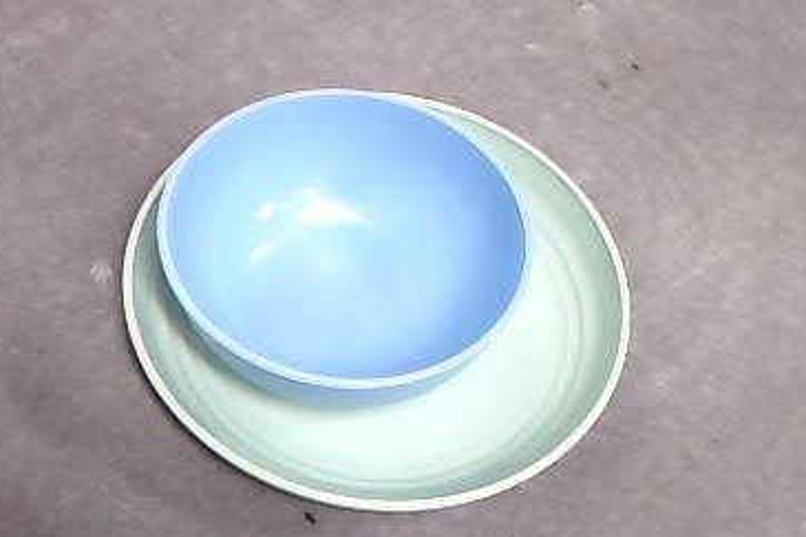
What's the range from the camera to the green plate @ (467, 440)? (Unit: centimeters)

approximately 39.4 centimeters

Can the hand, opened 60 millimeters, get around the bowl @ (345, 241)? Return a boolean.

false

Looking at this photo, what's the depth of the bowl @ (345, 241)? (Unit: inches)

approximately 16.7 inches

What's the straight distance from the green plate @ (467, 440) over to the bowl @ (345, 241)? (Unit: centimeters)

approximately 10.1 centimeters

